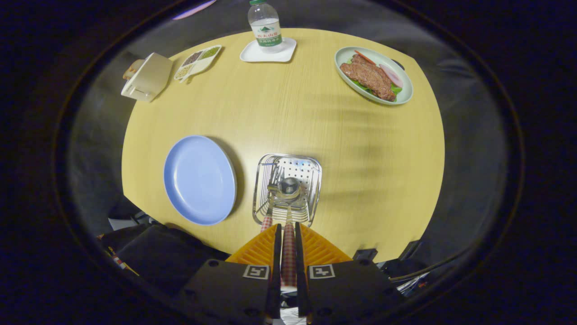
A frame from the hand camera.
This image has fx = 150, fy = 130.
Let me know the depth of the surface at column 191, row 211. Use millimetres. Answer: Its depth is about 283 millimetres.
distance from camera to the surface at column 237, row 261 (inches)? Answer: That's 2.9 inches.
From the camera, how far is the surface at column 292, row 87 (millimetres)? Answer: Its depth is about 264 millimetres.
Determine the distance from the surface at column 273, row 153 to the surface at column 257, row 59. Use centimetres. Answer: Approximately 27.7 centimetres.
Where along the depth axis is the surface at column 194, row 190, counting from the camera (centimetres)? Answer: That's 28.6 centimetres.
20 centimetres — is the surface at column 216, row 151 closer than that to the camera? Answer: No.
